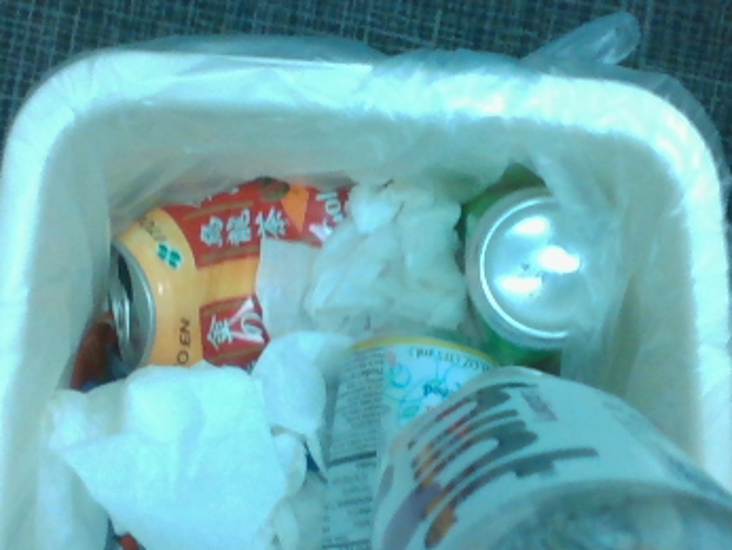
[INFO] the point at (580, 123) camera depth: 40.3 cm
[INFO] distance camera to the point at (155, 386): 42.0 cm
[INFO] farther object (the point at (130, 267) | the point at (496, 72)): the point at (130, 267)
